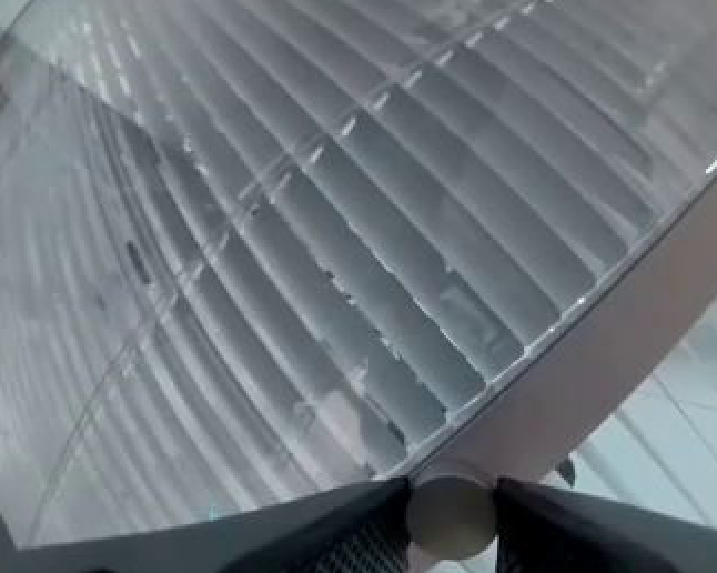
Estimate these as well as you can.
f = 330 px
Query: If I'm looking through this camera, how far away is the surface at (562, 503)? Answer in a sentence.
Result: I'd estimate 7 cm.
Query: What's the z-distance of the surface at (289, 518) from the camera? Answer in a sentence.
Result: Its depth is about 8 cm.
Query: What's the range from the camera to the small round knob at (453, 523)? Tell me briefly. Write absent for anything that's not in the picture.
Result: Estimated at 9 cm.
